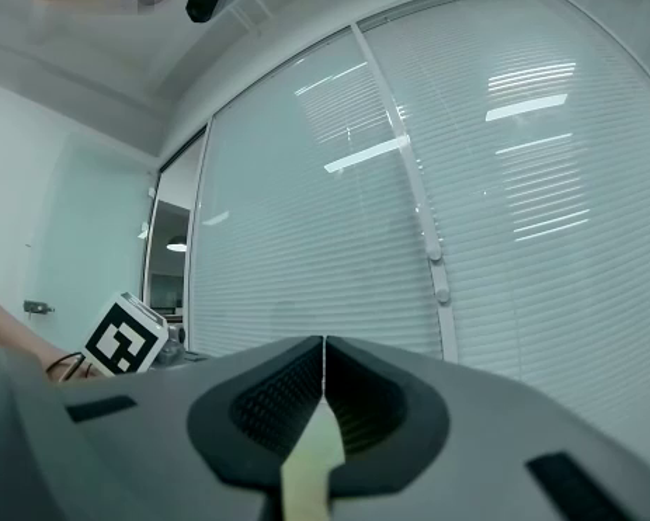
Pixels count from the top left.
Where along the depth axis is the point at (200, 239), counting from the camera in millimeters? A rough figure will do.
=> 911 millimeters
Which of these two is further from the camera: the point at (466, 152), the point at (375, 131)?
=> the point at (375, 131)
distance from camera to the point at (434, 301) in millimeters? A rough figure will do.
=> 475 millimeters
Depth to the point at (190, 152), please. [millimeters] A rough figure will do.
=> 1220 millimeters
